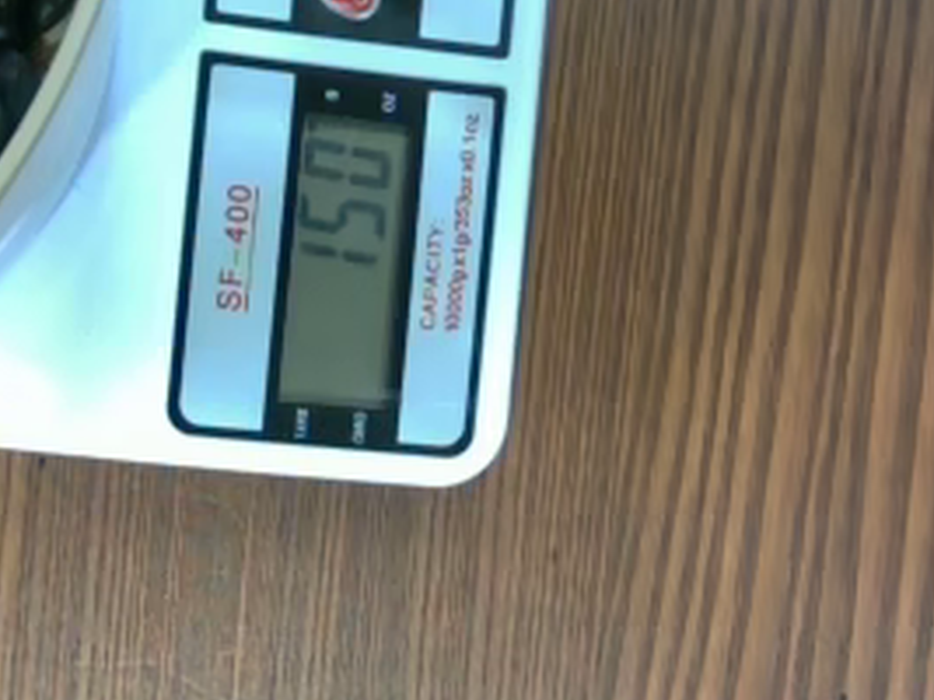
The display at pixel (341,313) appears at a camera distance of 20.4 cm.
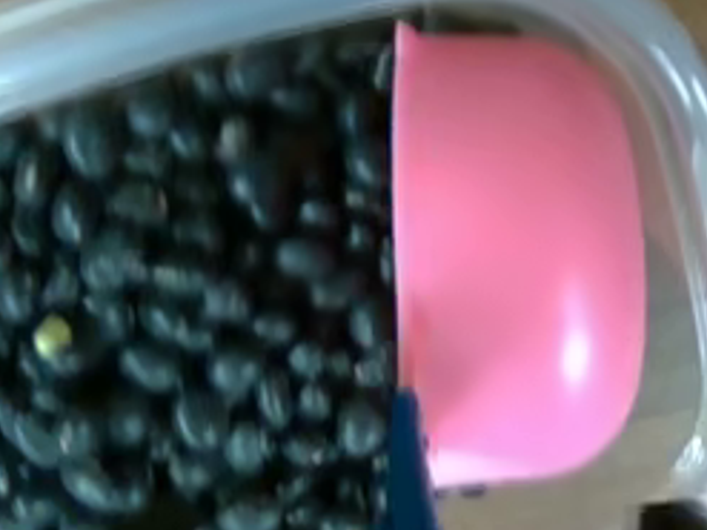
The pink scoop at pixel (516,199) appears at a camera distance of 13.4 cm.
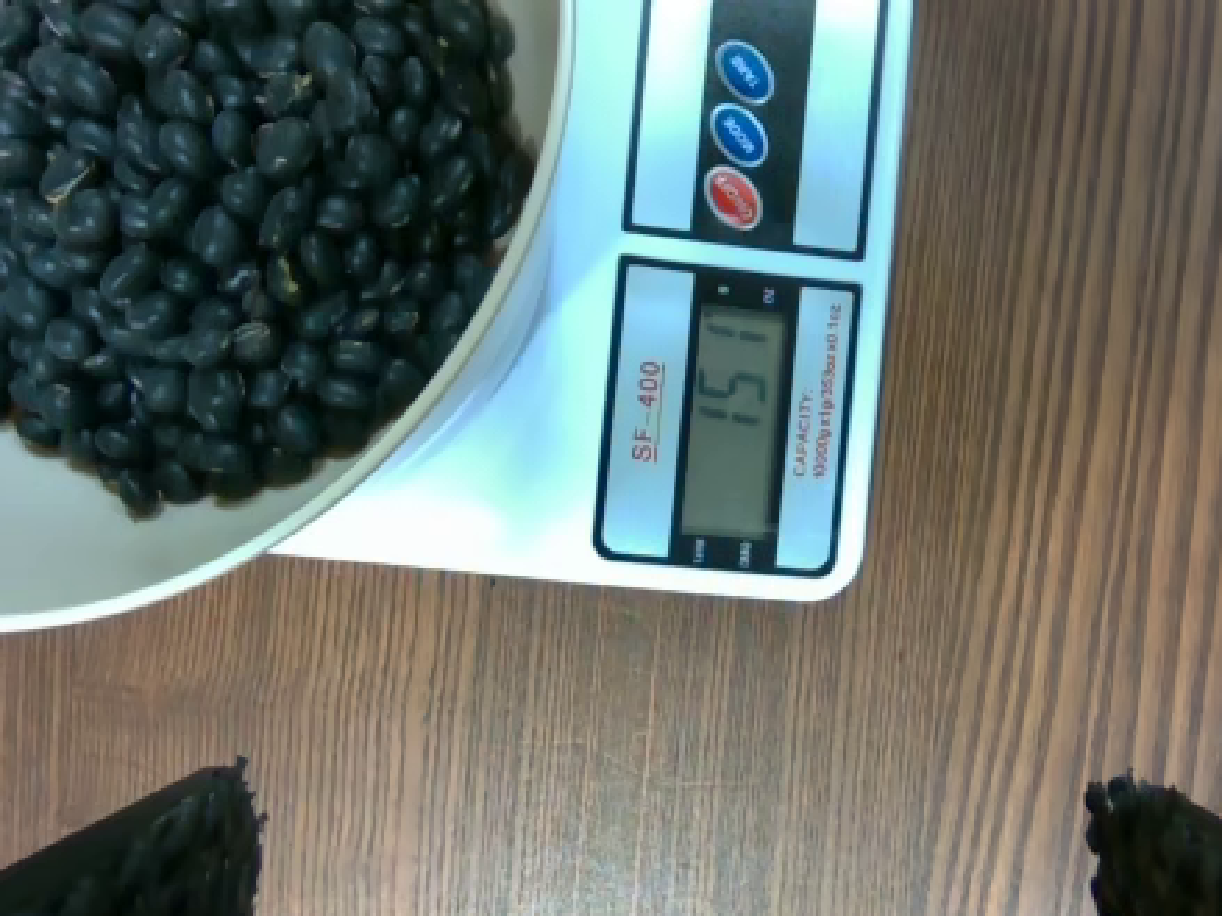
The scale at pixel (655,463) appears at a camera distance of 20.2 cm.
